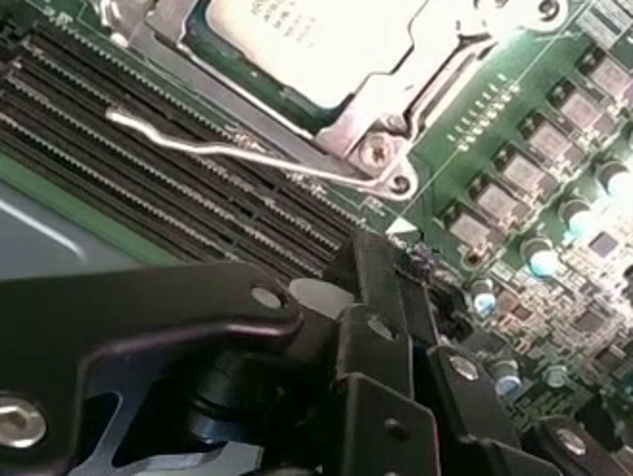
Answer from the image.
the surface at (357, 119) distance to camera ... 193 millimetres
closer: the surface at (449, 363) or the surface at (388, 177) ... The surface at (449, 363)
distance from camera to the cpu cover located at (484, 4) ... 181 millimetres
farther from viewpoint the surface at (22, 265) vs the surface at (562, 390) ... The surface at (562, 390)
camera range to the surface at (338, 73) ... 187 millimetres
